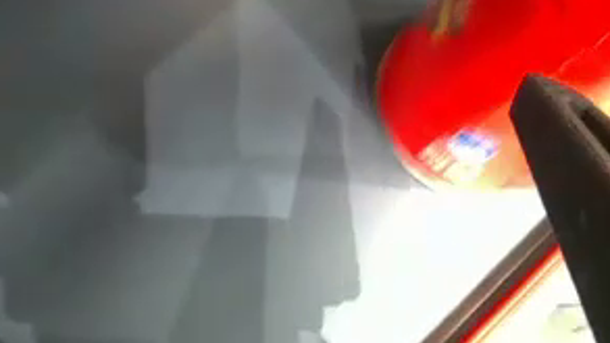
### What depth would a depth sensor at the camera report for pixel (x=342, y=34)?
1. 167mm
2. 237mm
2. 237mm

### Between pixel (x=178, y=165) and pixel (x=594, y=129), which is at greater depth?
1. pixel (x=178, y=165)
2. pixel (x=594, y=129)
1. pixel (x=178, y=165)

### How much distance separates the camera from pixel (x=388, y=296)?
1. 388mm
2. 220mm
2. 220mm

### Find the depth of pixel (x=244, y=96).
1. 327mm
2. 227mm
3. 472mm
2. 227mm

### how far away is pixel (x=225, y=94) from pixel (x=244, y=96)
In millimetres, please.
6mm.

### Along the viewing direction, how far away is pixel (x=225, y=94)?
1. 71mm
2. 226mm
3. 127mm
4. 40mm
2. 226mm

